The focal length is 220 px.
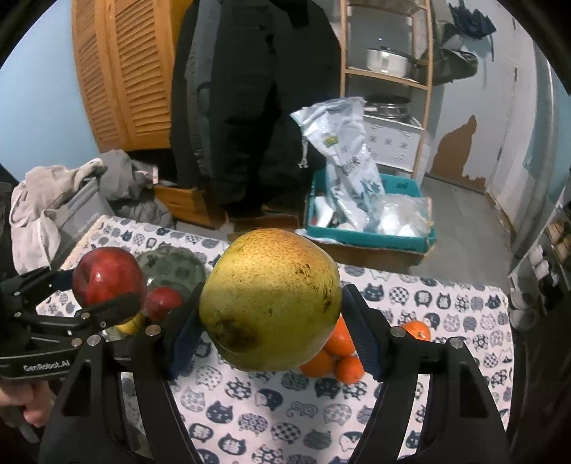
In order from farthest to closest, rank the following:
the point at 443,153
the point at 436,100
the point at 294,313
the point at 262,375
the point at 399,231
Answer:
1. the point at 443,153
2. the point at 436,100
3. the point at 399,231
4. the point at 262,375
5. the point at 294,313

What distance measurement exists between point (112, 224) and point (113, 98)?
0.615 m

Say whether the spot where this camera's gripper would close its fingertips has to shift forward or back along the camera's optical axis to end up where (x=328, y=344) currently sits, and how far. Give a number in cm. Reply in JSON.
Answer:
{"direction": "forward", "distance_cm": 14.6}

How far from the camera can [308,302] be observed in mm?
81

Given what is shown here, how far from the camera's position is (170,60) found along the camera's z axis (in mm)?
489

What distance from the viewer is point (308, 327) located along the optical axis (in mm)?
80

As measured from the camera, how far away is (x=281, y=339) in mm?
75

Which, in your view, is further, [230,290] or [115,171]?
[115,171]

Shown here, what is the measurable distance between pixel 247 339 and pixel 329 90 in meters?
0.708

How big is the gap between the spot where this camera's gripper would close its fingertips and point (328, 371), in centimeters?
22.2

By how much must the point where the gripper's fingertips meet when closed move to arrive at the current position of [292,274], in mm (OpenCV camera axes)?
(5, -20, -47)

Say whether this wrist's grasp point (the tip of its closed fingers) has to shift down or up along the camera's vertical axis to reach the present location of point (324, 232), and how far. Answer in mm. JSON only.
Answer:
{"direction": "up", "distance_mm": 34}

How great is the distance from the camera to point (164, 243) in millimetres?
469

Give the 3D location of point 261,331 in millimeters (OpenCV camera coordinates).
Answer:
(-5, 36, 73)

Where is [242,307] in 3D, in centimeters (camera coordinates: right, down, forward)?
(-1.2, 2.7, 7.4)

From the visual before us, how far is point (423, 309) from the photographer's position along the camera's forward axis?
1.053 feet

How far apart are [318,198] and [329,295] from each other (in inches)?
22.49

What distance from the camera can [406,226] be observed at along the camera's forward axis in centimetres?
50.1

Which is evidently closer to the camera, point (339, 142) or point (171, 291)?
point (171, 291)

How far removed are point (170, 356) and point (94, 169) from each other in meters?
0.913

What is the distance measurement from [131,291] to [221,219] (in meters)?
0.904

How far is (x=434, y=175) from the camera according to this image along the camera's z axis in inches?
51.86

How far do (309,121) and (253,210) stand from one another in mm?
550

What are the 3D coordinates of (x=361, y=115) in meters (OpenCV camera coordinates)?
(0.236, -0.318, 0.514)

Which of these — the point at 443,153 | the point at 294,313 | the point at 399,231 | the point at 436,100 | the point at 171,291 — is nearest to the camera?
the point at 294,313

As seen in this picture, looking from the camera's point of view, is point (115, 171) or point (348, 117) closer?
point (348, 117)

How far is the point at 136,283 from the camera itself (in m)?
0.141
